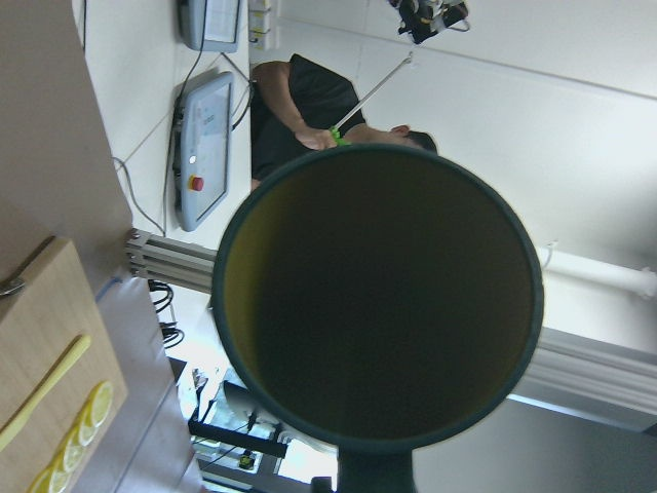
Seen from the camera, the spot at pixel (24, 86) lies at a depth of 0.385 metres.
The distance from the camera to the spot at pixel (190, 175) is 0.943 metres.
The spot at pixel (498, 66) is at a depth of 2.319 metres.
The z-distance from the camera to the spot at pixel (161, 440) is 0.954 metres.
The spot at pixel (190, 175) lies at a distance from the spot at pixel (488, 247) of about 0.887 metres.
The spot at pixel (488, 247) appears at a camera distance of 0.127 metres.
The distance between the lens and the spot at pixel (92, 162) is 0.501 metres.
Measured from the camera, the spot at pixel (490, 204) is 0.121 metres away.
